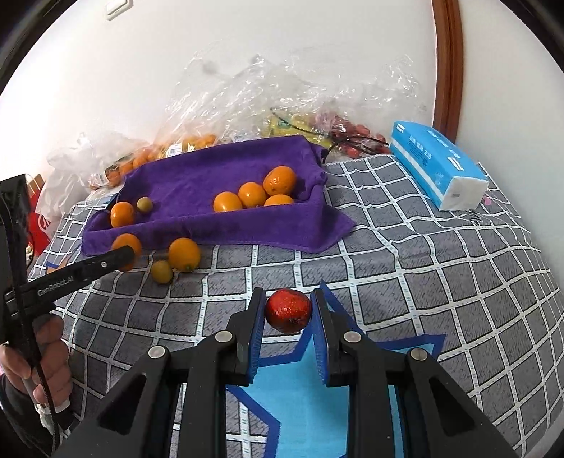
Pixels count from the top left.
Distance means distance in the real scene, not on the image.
Prompt: Please determine how far apart point <163, 111> and point <294, 308> are.
Response: ~56.6cm

Prompt: Please determine how far apart point <423, 181> and point <238, 240> are.
Response: ~24.5cm

Prompt: Please determine how far apart point <129, 390> and point <292, 321> are.
Response: ~7.7cm

Prompt: How far does the camera sit from point <163, 111>?
Response: ~44.0cm

Prompt: Of point <316, 309> and point <238, 240>, is the latter farther from the camera? (yes/no)
Response: yes

Prompt: How far is point <294, 308> from where the picture was taken?
Response: ~9.9cm

